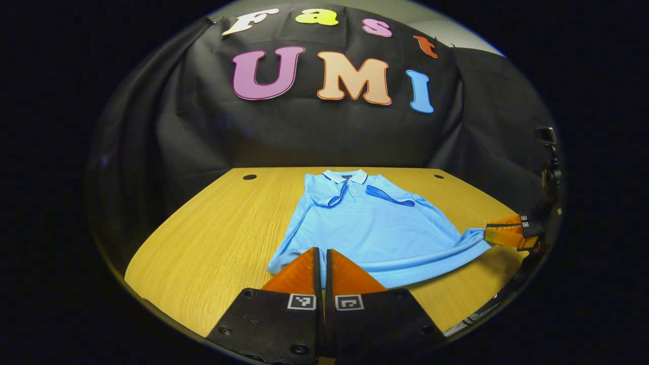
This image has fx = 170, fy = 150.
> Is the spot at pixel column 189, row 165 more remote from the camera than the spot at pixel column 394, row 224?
Yep
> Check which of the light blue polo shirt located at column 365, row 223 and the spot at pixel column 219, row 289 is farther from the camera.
light blue polo shirt located at column 365, row 223
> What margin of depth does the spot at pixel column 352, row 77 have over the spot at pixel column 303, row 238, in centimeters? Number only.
25.3
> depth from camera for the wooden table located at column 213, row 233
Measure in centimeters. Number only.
25.8
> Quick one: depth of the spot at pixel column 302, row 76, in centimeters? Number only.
49.9
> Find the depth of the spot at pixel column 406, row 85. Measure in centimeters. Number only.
54.5
